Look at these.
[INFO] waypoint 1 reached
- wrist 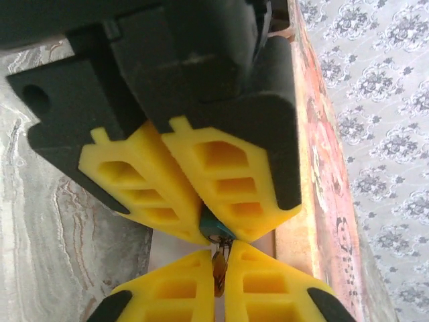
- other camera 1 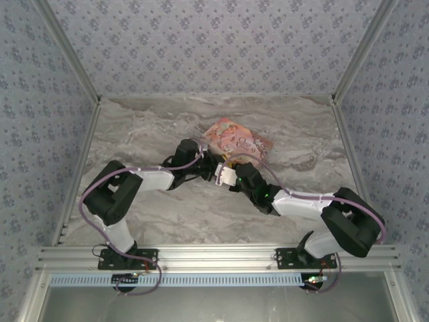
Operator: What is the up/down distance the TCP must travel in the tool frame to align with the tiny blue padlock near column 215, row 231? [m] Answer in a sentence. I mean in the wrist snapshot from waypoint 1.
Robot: Jog 0.018 m up.
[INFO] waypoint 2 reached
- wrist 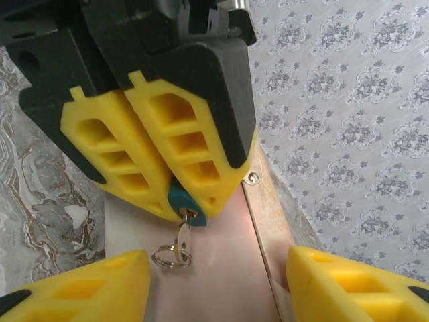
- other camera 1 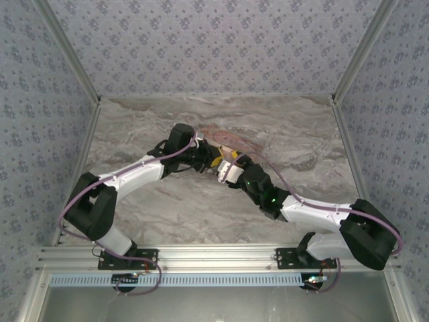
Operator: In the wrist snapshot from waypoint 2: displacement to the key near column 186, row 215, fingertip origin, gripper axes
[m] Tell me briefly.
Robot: 0.012 m left, 0.011 m up and 0.012 m forward.
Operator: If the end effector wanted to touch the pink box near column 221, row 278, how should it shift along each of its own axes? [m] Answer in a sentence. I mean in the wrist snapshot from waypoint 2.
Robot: Travel 0.001 m right, 0.013 m down and 0.003 m forward.
